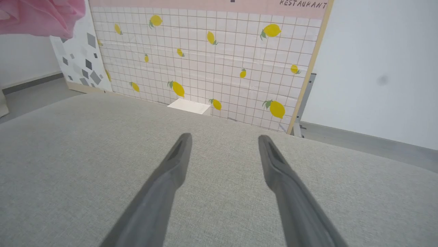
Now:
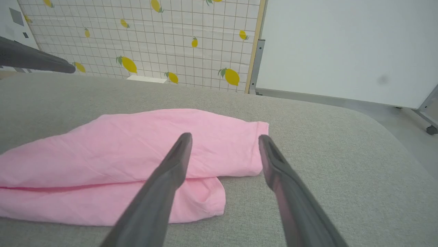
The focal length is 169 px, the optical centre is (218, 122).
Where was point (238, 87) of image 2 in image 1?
[282, 120]
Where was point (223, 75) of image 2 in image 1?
[267, 107]
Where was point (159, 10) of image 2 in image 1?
[213, 43]
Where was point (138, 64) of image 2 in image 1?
[186, 89]
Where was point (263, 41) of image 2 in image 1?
[314, 75]
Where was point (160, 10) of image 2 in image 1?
[215, 42]
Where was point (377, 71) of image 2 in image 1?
out of view
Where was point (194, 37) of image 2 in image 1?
[243, 69]
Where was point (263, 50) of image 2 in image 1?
[313, 84]
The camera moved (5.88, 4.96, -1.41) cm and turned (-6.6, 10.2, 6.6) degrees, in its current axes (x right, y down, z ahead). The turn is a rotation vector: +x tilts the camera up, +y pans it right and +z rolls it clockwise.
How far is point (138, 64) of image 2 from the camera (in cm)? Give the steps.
Match in image 1: (186, 89)
Lens distortion: small
Without the rotation = (186, 89) rotated by (6.6, -10.2, -6.6) degrees = (147, 72)
Shift in x = 147 - 138 = 9 px, too small to triangulate
Estimated depth ≈ 95.3 cm
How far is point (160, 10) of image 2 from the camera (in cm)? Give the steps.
Match in image 1: (215, 42)
Lens distortion: small
Without the rotation = (215, 42) rotated by (6.6, -10.2, -6.6) degrees = (172, 17)
Shift in x = 172 - 160 = 12 px
Pixels from centre = 172 - 218 = -46 px
Depth = (focal length × move right - pixels from centre × move ahead) / shift = (169 × 5.88 - (-46) × (-1.41)) / 12 = (993.72 - 64.86) / 12 = 928.86 / 12 = 77.4 cm
